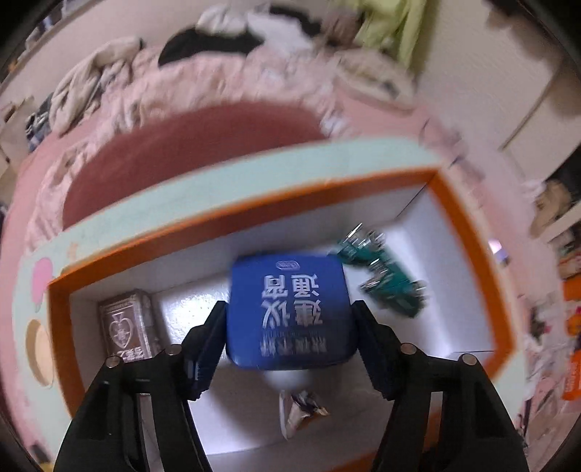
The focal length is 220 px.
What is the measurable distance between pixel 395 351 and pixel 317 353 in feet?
0.114

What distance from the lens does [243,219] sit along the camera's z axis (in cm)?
9.7

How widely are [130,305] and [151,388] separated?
80 mm

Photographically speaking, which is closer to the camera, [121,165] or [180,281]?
[180,281]

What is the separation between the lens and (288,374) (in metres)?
0.123

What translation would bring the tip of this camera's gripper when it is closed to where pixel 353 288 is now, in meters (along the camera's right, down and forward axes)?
(0.043, -0.006, 0.014)

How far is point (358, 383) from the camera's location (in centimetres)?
12.1

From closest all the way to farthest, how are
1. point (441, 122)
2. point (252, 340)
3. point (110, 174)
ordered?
1. point (252, 340)
2. point (110, 174)
3. point (441, 122)

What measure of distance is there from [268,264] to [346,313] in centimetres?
4.7

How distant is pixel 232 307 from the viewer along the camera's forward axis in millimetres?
103

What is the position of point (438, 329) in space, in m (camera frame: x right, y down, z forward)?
(0.111, 0.063, 0.132)

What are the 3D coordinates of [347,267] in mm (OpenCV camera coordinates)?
(39, 14, 149)

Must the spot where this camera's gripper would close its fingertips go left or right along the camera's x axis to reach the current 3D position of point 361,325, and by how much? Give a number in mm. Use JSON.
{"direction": "right", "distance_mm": 34}

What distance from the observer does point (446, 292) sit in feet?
0.406

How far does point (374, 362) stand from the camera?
3.03 inches

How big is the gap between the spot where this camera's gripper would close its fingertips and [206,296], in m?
0.055

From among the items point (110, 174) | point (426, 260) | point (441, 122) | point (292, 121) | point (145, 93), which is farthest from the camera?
point (441, 122)

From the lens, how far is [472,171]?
1.613ft

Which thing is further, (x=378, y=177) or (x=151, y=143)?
(x=151, y=143)

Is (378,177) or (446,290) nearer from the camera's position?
(378,177)

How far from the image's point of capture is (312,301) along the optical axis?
104mm

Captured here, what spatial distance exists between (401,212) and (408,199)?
18 millimetres

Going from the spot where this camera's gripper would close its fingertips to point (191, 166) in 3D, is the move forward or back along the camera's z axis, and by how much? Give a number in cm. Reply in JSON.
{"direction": "forward", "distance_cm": 5.8}

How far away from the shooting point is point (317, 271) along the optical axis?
11.5 cm

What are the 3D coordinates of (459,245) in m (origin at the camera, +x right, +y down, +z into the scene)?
(0.104, -0.001, 0.108)

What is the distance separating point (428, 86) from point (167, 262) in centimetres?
96.3

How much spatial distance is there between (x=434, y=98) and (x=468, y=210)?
82.5 centimetres
